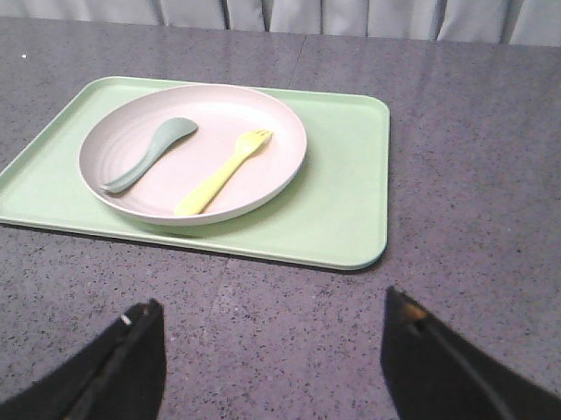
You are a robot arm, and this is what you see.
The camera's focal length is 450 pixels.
If the end effector travels 960 millimetres straight along where it's pointed, does it stop short of the plate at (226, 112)? Reply YES or NO.
Answer: NO
Should the jaws be shifted right to match up with the plate? Reply YES or NO.
Answer: NO
